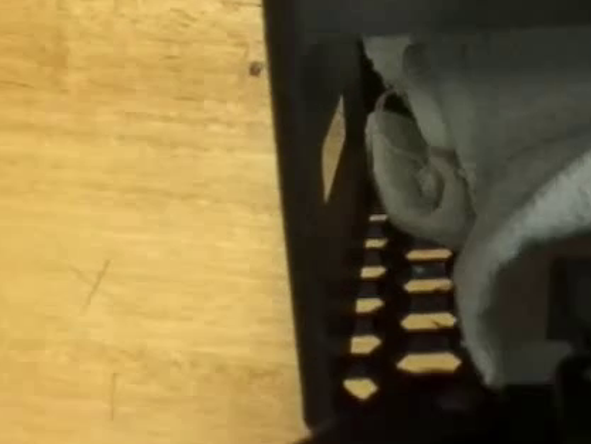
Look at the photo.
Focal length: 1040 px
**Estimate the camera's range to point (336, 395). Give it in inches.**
approximately 7.0 inches

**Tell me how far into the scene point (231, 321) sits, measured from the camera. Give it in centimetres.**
approximately 32.1 centimetres

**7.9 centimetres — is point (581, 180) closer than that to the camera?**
no

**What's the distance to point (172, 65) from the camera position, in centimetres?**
approximately 29.5 centimetres

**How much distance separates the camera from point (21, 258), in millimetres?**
approximately 322 millimetres

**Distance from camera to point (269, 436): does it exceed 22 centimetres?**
yes

